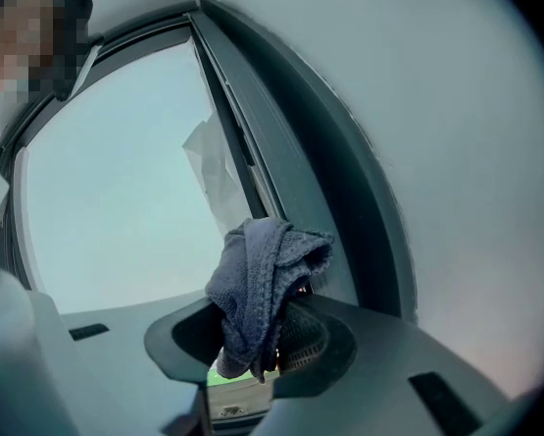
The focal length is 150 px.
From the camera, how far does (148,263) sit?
219 mm

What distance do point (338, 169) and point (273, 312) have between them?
0.093 metres

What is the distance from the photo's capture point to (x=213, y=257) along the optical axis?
24.3 centimetres

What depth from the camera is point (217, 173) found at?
0.182m

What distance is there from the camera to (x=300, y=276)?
0.070 metres

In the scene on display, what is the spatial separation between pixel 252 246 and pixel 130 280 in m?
0.317

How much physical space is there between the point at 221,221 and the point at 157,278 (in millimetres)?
181

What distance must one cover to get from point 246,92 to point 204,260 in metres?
0.252

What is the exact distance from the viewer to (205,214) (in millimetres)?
242

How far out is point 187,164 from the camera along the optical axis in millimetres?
239

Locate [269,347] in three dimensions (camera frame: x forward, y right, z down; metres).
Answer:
(0.074, 0.000, 0.079)

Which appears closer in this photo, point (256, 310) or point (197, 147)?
point (256, 310)

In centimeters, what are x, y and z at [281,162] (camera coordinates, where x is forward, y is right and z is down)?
(10.0, 0.7, -3.9)

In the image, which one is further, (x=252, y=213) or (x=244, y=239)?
(x=252, y=213)

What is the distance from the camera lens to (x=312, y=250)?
0.251ft

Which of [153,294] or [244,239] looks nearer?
[244,239]

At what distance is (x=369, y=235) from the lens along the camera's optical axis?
0.084 meters

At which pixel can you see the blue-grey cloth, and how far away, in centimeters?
(261, 284), 6.9 centimeters
